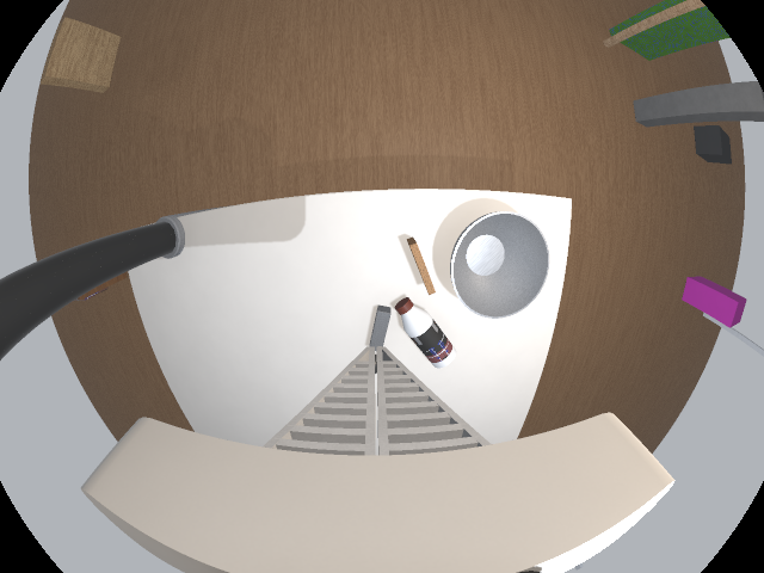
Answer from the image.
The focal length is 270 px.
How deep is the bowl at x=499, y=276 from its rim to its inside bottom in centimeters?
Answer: 7.9
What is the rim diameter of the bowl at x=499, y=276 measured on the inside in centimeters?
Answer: 15.8
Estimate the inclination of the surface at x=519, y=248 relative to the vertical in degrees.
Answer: 37
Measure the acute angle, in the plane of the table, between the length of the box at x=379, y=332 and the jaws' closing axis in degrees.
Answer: 79
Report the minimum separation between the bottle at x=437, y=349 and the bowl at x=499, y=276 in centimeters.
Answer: 6.9
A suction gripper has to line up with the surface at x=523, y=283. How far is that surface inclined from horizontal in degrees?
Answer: 64
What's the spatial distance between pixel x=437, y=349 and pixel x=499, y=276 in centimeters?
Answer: 16.9
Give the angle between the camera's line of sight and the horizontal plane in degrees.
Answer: 71
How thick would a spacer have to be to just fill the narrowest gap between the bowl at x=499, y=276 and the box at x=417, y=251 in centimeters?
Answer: 3.0
